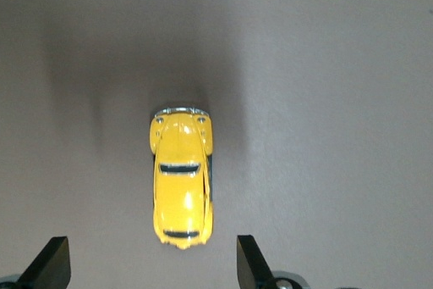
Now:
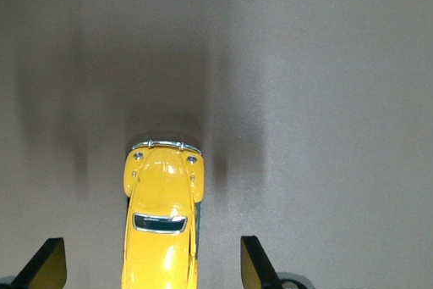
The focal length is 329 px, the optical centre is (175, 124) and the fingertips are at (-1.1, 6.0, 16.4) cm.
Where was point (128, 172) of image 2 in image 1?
[153, 133]
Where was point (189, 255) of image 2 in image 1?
[204, 193]
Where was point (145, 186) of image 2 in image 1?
[167, 142]
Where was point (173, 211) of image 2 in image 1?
[190, 160]
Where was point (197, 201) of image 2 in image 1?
[208, 153]
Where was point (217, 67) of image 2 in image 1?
[217, 47]
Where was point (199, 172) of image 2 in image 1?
[207, 129]
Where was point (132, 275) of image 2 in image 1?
[161, 212]
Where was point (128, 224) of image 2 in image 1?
[156, 172]
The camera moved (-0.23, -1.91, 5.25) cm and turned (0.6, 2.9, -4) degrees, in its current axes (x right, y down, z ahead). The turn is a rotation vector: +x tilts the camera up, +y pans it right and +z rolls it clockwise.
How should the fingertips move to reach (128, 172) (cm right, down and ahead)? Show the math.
Same point in image 1: (153, 133)
Lens distortion: small
Corrected for the turn = (153, 133) rotated by (-0.6, -2.9, 4) degrees = (136, 134)
Shift in y = 134 - 172 = -38 px
Pixels from centre = 134 - 124 = 10 px
Depth = (focal length * move down - pixels from centre * move ahead) / shift = (329 * (-1.91) - 10 * 5.25) / (-38) = (-628.39 - 52.5) / (-38) = -680.89 / (-38) = 17.9 cm
Right of the camera = (x - centre x) * depth / focal length = (128 - 175) * 17.9 / 329 = -2.6 cm
Down from the camera = (y - centre y) * depth / focal length = (172 - 124) * 17.9 / 329 = 2.6 cm
Offset = (right, down, depth) - fingertips = (-2.6, 2.6, 17.9) - (-1.1, 6.0, 16.4) = (-1.5, -3.4, 1.5) cm
Between the fingers? no
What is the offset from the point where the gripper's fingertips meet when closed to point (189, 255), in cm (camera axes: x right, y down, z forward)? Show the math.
Same point in image 1: (204, 193)
Lens distortion: small
Corrected for the turn = (204, 193) rotated by (-0.6, -2.9, 4) degrees = (182, 198)
Shift in y = 198 - 255 = -57 px
Pixels from centre = 198 - 124 = 74 px
Depth = (focal length * move down - pixels from centre * move ahead) / shift = (329 * (-1.91) - 74 * 5.25) / (-57) = (-628.39 - 388.5) / (-57) = -1016.89 / (-57) = 17.8 cm
Right of the camera = (x - centre x) * depth / focal length = (189 - 175) * 17.8 / 329 = 0.8 cm
Down from the camera = (y - centre y) * depth / focal length = (255 - 124) * 17.8 / 329 = 7.1 cm
Offset = (right, down, depth) - fingertips = (0.8, 7.1, 17.8) - (-1.1, 6.0, 16.4) = (1.9, 1.1, 1.4) cm
Between the fingers? maybe
